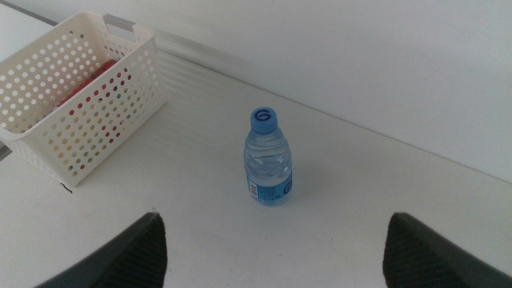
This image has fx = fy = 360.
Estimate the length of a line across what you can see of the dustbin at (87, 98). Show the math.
True size ≈ 21.3 cm
Edge pixels: (34, 41), (125, 139)
Apparent size = √((125 − 34)² + (139 − 41)²) = 134 px
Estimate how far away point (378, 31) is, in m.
0.473
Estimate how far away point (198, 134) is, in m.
0.623
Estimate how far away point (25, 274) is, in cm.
47.7
